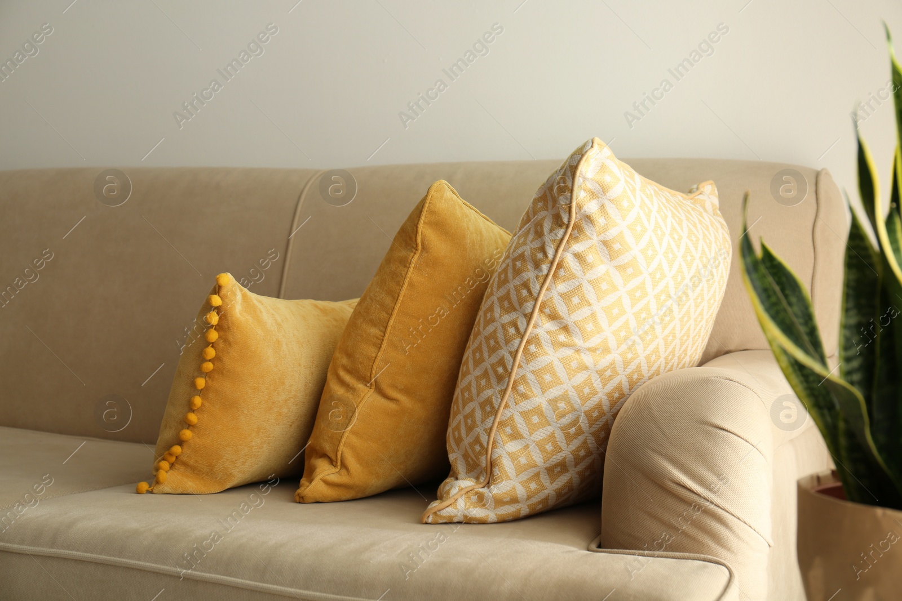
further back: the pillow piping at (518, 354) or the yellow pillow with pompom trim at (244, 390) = yellow pillow with pompom trim
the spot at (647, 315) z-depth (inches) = 38.7
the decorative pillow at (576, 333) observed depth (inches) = 38.0
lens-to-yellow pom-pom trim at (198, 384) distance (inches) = 44.4
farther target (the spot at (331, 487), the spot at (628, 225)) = spot at (331, 487)
